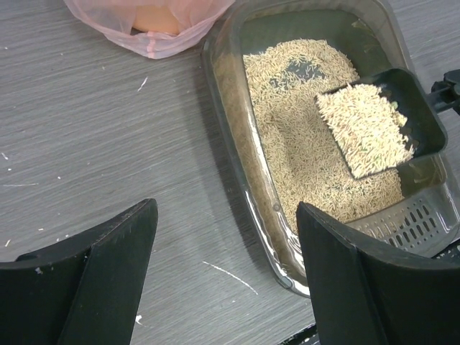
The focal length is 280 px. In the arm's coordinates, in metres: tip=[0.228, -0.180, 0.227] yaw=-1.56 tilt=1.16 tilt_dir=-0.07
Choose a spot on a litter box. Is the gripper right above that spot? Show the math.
Litter box: at (419, 226)
Spot straight below the gripper: (197, 231)
Offset right in the image ≈ 0.247 m
Offset up in the image ≈ 0.005 m
Image right, in the arm's axes = (cos(yaw), sin(yaw)) = (cos(-1.56), sin(-1.56)) = (0.011, -1.000)
Image up, in the arm's axes = (-sin(yaw), cos(yaw)) = (1.000, 0.011)
Move = offset right · image right + offset up · image up = 0.247 · (0.011, -1.000) + 0.005 · (1.000, 0.011) = (0.008, -0.247) m
New position = tip + move = (0.228, -0.180) + (0.008, -0.247) = (0.236, -0.427) m
Distance to move = √(0.008² + (-0.247)²) = 0.247 m
Lined up (within 0.02 m)? 0.247 ≥ 0.02, so no
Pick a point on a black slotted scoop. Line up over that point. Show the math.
Black slotted scoop: at (425, 133)
Spot straight below the gripper: (197, 231)
Offset right in the image ≈ 0.216 m
Offset up in the image ≈ 0.092 m
Image right, in the arm's axes = (cos(yaw), sin(yaw)) = (cos(-1.56), sin(-1.56)) = (0.011, -1.000)
Image up, in the arm's axes = (-sin(yaw), cos(yaw)) = (1.000, 0.011)
Move = offset right · image right + offset up · image up = 0.216 · (0.011, -1.000) + 0.092 · (1.000, 0.011) = (0.094, -0.215) m
New position = tip + move = (0.228, -0.180) + (0.094, -0.215) = (0.322, -0.395) m
Distance to move = √(0.094² + (-0.215)²) = 0.235 m
Lined up before the move (within 0.02 m)? 0.235 ≥ 0.02, so no
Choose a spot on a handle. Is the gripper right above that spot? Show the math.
Handle: at (444, 96)
Spot straight below the gripper: (197, 231)
Offset right in the image ≈ 0.243 m
Offset up in the image ≈ 0.134 m
Image right, in the arm's axes = (cos(yaw), sin(yaw)) = (cos(-1.56), sin(-1.56)) = (0.011, -1.000)
Image up, in the arm's axes = (-sin(yaw), cos(yaw)) = (1.000, 0.011)
Move = offset right · image right + offset up · image up = 0.243 · (0.011, -1.000) + 0.134 · (1.000, 0.011) = (0.137, -0.242) m
New position = tip + move = (0.228, -0.180) + (0.137, -0.242) = (0.365, -0.422) m
Distance to move = √(0.137² + (-0.242)²) = 0.278 m
Lined up (within 0.02 m)? 0.278 ≥ 0.02, so no
